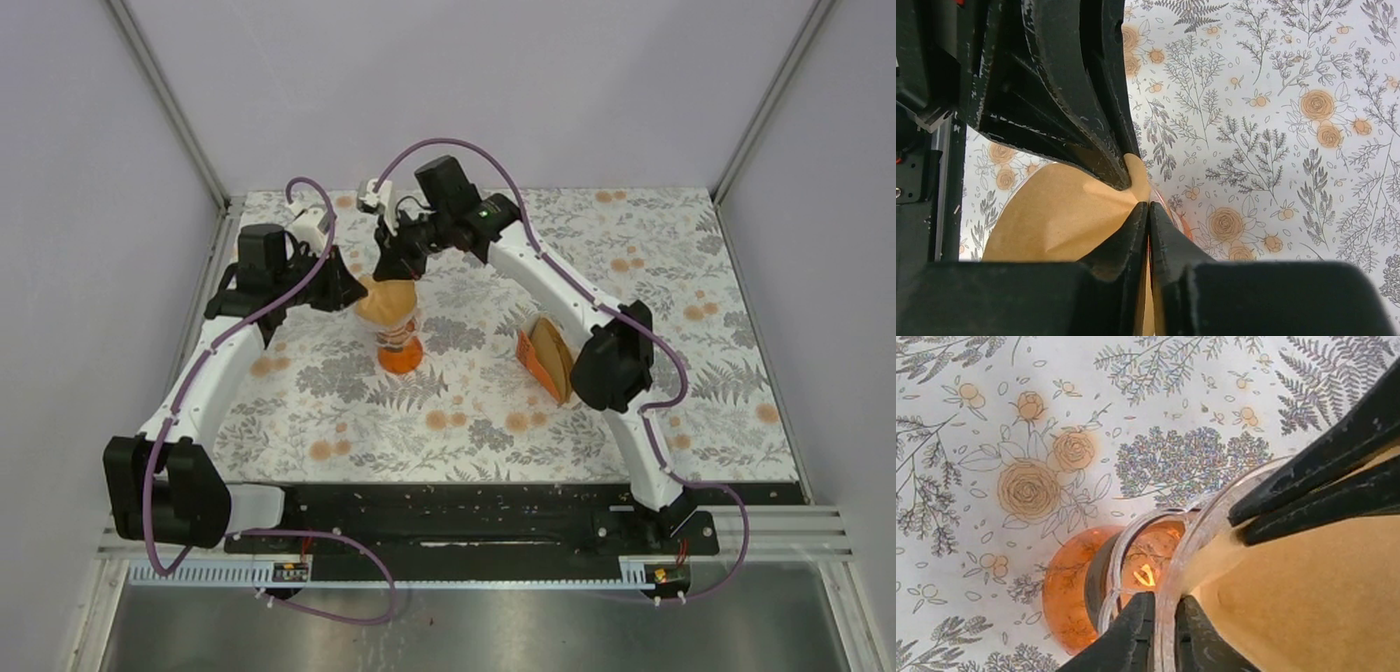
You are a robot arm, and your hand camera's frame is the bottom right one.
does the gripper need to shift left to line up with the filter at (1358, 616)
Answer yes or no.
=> No
